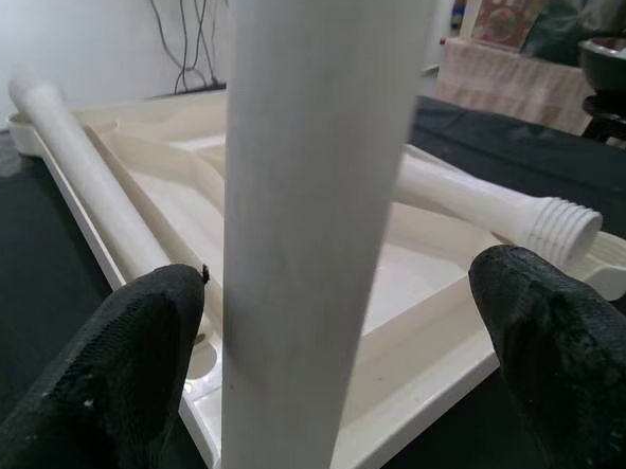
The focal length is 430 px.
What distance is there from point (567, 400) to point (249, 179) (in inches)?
2.46

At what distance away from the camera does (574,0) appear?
0.989 metres

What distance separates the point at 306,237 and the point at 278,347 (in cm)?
2.5

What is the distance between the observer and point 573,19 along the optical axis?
0.999 meters

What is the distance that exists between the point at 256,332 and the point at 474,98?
3.925 feet

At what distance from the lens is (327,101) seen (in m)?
0.066

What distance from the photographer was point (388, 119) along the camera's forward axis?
7.0 cm

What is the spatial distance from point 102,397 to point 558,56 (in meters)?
1.231

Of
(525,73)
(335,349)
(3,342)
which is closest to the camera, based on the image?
(335,349)

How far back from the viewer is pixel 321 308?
83mm

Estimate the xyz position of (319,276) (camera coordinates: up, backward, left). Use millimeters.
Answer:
(-8, -80, -1)

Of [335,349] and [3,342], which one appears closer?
[335,349]

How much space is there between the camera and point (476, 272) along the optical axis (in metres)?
0.095

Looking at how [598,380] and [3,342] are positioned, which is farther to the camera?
[3,342]

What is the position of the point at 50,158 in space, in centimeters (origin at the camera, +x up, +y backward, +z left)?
(6.8, -37.4, 23.4)

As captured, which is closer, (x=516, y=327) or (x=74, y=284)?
(x=516, y=327)

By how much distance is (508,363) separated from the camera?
0.273 feet

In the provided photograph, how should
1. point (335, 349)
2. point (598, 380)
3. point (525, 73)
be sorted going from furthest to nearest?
point (525, 73) → point (335, 349) → point (598, 380)

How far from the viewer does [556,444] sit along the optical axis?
0.069 m

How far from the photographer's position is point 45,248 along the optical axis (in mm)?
321

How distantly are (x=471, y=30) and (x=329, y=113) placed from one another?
126.2cm

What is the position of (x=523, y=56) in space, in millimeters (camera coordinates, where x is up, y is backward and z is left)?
(435, -1035, -514)

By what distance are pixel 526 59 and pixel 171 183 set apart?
38.62 inches
